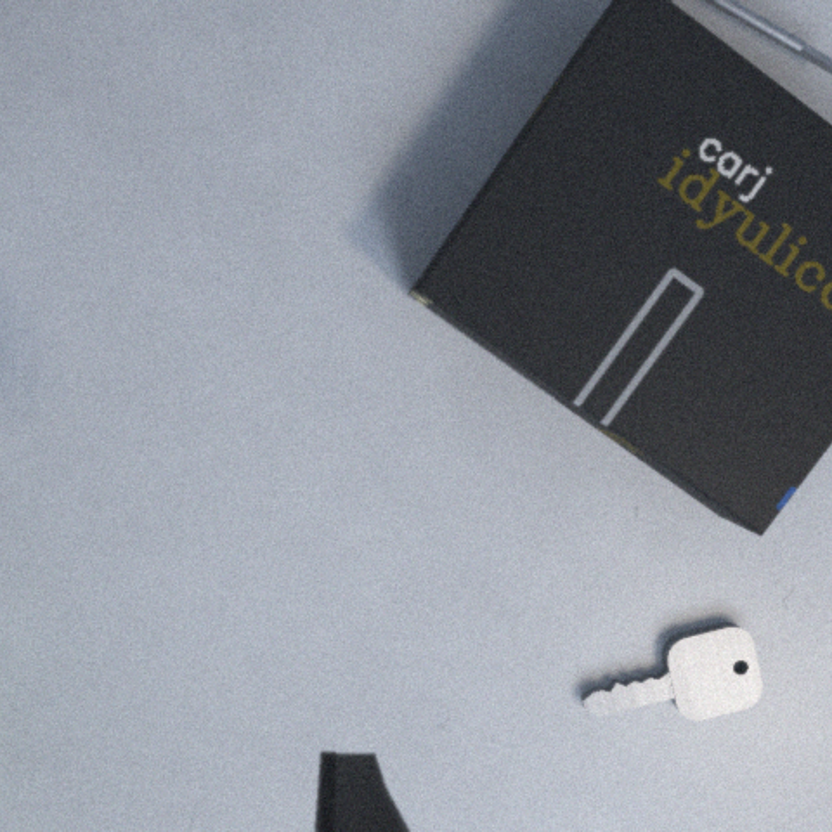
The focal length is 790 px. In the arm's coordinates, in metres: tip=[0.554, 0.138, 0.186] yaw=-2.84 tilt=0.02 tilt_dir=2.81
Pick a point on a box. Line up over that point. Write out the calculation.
Box: pixel (685, 262)
Going straight down, the gripper lands at: (236, 586)
Offset right in the picture ≈ 0.100 m
Offset up in the picture ≈ 0.079 m
Picture right, in the arm's axes = (cos(yaw), sin(yaw)) = (cos(-2.84), sin(-2.84)) = (-0.955, -0.297)
Picture up, in the arm's axes = (-sin(yaw), cos(yaw)) = (0.297, -0.955)
Move = offset right × picture right + offset up × picture up = 0.100 × (-0.955, -0.297) + 0.079 × (0.297, -0.955) = (-0.072, -0.105) m
Goal = tip + move = (0.554, 0.138) + (-0.072, -0.105) = (0.482, 0.033) m
Length of the move = √((-0.072)² + (-0.105)²) = 0.127 m
Lined up already (within 0.02 m)? 0.127 ≥ 0.02, so no
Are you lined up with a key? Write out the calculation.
Key: pixel (690, 676)
Going straight down, the gripper lands at: (236, 586)
Offset right in the picture ≈ 0.115 m
Offset up in the picture ≈ -0.022 m
Picture right, in the arm's axes = (cos(yaw), sin(yaw)) = (cos(-2.84), sin(-2.84)) = (-0.955, -0.297)
Picture up, in the arm's axes = (-sin(yaw), cos(yaw)) = (0.297, -0.955)
Move = offset right × picture right + offset up × picture up = 0.115 × (-0.955, -0.297) + (-0.022) × (0.297, -0.955) = (-0.116, -0.013) m
Goal = tip + move = (0.554, 0.138) + (-0.116, -0.013) = (0.438, 0.125) m
Length of the move = √((-0.116)² + (-0.013)²) = 0.117 m
Lined up (within 0.02 m)? 0.117 ≥ 0.02, so no
